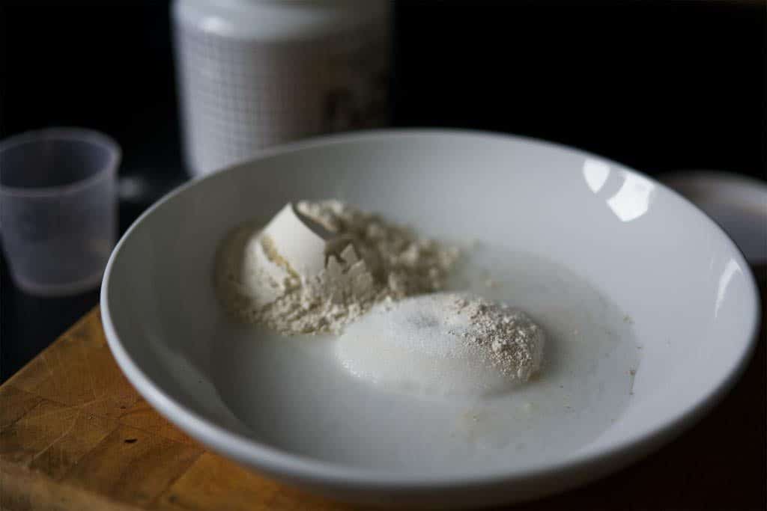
Of the pair the bowl rim and pixel 417,233, the one farther out is pixel 417,233.
Pixel 233,399 sits 501 mm from the camera.
The camera is separated from pixel 582,179 by 592 mm.
Looking through the camera, pixel 91,198 is about 618 mm away.
